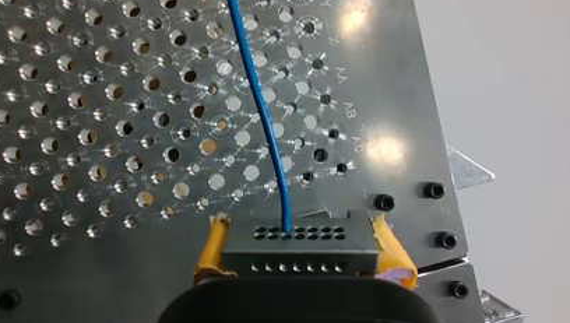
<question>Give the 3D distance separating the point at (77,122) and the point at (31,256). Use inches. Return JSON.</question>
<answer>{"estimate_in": 3.0}</answer>
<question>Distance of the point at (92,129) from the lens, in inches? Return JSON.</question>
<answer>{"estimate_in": 9.0}</answer>
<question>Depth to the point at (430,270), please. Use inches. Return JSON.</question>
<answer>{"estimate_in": 9.6}</answer>
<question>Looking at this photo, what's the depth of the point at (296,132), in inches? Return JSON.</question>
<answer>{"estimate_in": 9.3}</answer>
